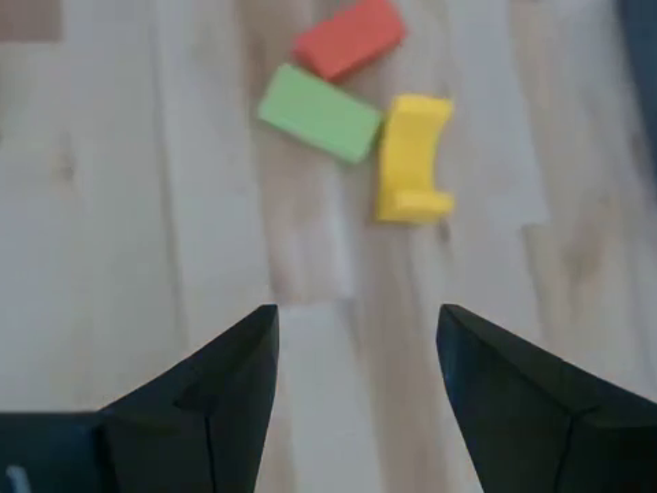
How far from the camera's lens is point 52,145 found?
0.689 ft

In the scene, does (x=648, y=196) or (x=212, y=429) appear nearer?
(x=212, y=429)

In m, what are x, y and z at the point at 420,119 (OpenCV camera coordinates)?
(0.048, -0.066, 0.232)

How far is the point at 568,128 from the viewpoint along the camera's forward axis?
290 mm

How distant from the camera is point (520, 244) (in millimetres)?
267

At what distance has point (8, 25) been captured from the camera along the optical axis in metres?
0.213

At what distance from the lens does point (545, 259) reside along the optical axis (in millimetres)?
269

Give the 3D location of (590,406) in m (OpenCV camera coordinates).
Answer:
(0.036, 0.022, 0.060)

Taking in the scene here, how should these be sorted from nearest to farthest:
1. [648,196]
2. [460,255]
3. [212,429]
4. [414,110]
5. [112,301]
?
[212,429]
[112,301]
[414,110]
[460,255]
[648,196]

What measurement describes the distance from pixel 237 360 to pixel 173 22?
0.730 ft

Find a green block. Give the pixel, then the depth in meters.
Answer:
(319,112), 0.232 meters

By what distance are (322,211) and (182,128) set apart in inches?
3.32

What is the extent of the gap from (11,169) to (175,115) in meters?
0.080

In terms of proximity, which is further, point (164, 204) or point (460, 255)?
point (460, 255)

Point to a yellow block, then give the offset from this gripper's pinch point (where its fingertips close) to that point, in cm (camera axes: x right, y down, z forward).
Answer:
(412, 156), offset (3.7, -6.7, 12.9)

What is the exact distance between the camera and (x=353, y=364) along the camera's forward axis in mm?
230

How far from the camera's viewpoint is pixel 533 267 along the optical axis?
0.872 ft

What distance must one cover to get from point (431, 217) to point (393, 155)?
0.039 m

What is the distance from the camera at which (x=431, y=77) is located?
269 millimetres
